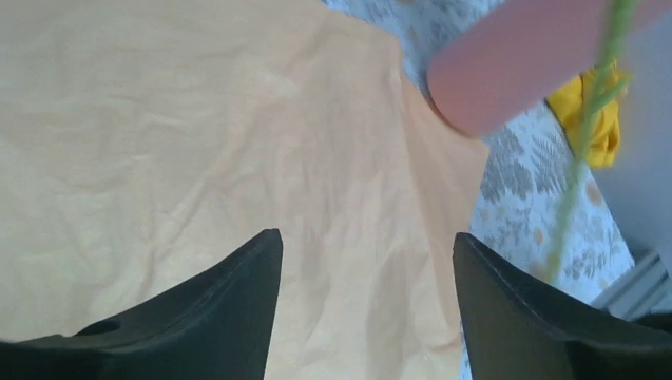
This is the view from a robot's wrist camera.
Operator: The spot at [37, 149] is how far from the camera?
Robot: 12.6 inches
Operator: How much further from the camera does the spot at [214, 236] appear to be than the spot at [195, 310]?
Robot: 10.7 inches
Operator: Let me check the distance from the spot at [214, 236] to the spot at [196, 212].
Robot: 0.9 inches
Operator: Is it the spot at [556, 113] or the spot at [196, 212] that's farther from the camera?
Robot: The spot at [556, 113]
